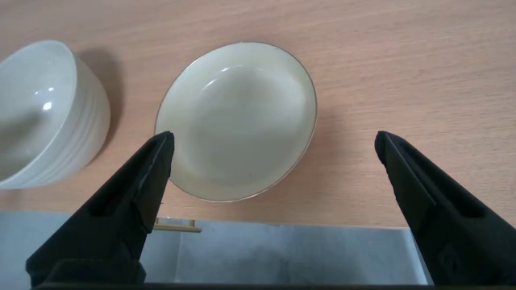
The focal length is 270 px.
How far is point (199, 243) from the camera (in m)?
1.055
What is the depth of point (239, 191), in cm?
22.0
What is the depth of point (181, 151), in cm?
26.6
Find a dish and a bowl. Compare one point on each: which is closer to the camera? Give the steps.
Dish: pixel (235, 119), depth ≈ 26.4 cm
Bowl: pixel (44, 113), depth ≈ 30.4 cm
Comparison: 26.4 < 30.4
Closer to the camera: dish
